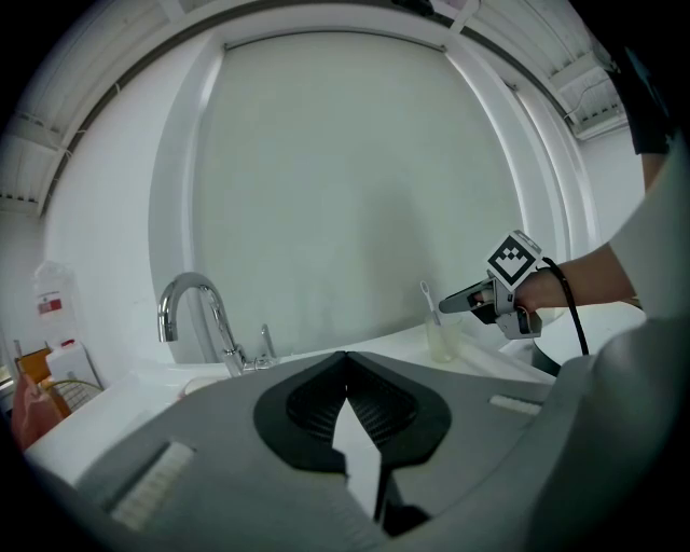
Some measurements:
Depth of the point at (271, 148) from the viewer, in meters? Somewhere near 0.438m.
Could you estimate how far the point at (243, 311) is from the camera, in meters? The point at (243, 311) sits about 0.443m away.
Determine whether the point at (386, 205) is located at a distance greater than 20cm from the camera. Yes.
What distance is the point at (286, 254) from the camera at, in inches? The camera is 18.1in from the point at (286, 254).
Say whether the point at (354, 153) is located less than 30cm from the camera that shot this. No.
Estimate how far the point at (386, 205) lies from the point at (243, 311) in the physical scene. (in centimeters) I'd say 55.8cm.
